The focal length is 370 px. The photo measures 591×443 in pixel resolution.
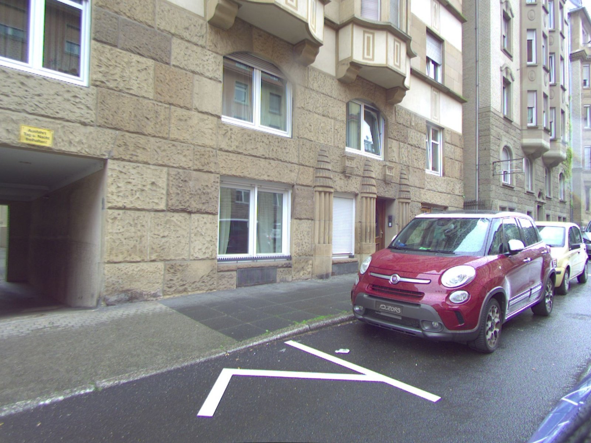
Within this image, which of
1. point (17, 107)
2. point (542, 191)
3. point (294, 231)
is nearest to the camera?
point (17, 107)

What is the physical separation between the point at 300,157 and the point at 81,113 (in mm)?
4615

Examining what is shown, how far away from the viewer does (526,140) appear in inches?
784

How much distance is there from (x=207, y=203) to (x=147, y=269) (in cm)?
160

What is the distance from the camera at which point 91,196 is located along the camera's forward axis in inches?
252

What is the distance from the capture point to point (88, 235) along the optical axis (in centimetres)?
648

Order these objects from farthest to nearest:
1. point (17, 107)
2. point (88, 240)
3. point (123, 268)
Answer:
point (88, 240) → point (123, 268) → point (17, 107)

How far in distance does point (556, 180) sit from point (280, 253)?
23571 millimetres

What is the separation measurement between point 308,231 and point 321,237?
1.18ft

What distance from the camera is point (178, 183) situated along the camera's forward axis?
6.56 m

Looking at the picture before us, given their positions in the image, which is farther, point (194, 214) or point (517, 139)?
point (517, 139)

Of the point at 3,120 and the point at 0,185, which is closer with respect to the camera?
the point at 3,120

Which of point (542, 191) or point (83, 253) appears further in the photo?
point (542, 191)

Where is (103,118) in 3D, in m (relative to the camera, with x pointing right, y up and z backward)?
(-3.04, 1.58, -5.66)

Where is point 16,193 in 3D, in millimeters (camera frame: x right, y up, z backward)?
(-9153, 885, -11591)

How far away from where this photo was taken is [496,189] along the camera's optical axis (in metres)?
17.2

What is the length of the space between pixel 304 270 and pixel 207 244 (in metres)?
2.69

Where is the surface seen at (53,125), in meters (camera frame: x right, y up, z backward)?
(-3.54, 1.35, -5.19)

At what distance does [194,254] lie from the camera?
6753 mm

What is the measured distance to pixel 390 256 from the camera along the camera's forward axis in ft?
16.0

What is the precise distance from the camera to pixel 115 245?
579 cm

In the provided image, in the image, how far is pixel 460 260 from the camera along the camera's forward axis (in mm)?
4367

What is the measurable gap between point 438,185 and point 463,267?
9679 mm
